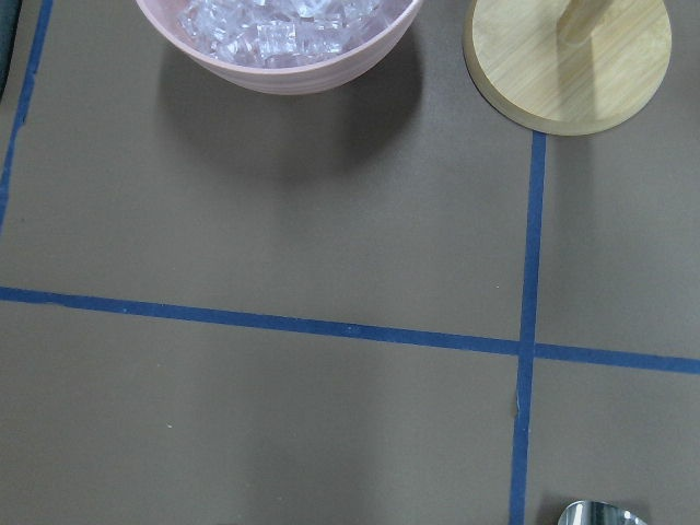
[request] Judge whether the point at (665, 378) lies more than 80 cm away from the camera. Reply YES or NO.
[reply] NO
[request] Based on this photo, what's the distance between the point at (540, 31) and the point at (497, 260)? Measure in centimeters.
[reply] 17.3
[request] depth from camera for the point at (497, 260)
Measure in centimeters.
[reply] 36.3
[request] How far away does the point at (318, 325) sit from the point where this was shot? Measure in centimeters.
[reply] 36.3
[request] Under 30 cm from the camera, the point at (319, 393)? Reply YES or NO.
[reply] NO
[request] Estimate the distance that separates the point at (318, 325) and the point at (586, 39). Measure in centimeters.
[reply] 28.4
